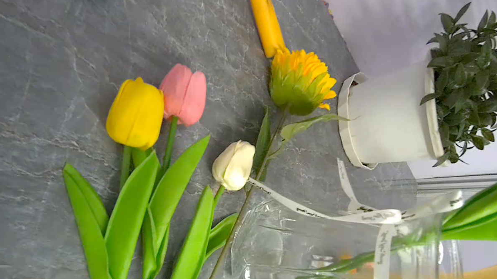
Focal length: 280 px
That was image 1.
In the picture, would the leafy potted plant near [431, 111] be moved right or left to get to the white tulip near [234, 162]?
left

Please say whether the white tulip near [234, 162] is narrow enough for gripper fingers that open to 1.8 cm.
no

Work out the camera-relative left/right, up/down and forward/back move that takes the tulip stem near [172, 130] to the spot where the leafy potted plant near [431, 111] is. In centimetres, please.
29.3 cm to the right / 4.8 cm up / 14.5 cm forward

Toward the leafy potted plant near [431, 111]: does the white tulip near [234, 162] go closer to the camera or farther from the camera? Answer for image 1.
farther

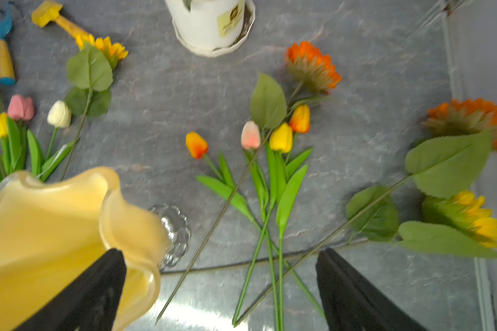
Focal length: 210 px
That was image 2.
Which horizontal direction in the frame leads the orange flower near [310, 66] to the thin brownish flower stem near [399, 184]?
right

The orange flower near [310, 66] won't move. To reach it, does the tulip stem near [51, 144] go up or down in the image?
up

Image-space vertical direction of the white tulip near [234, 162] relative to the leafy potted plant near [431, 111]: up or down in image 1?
down

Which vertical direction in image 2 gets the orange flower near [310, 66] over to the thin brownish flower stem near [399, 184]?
down

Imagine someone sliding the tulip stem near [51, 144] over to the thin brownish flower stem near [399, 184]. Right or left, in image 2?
right

